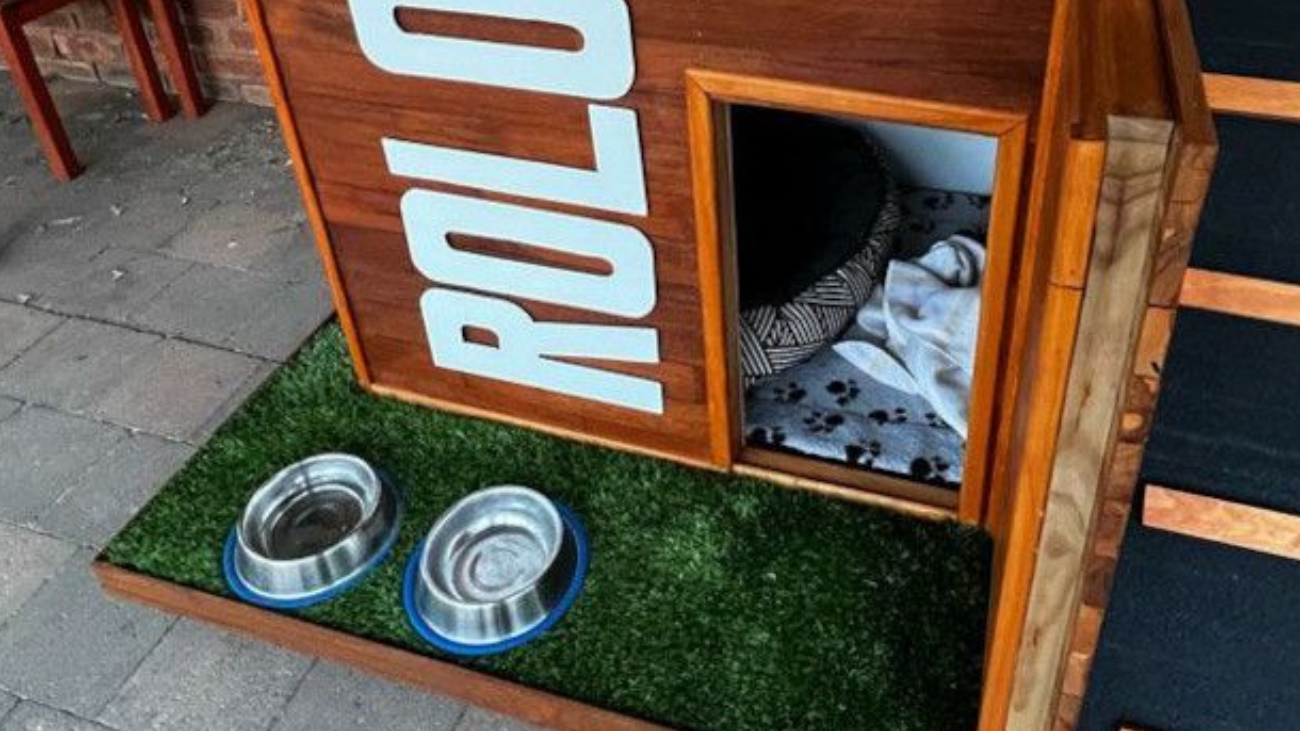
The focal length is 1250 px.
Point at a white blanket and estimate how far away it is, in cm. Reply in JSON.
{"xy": [923, 327], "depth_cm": 168.4}
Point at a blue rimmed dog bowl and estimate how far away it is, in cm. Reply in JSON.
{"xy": [495, 572], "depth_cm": 145.2}
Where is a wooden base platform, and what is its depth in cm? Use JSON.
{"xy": [542, 710], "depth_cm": 132.4}
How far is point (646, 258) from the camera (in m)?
1.391
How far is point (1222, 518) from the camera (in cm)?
119.5
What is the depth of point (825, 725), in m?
1.286
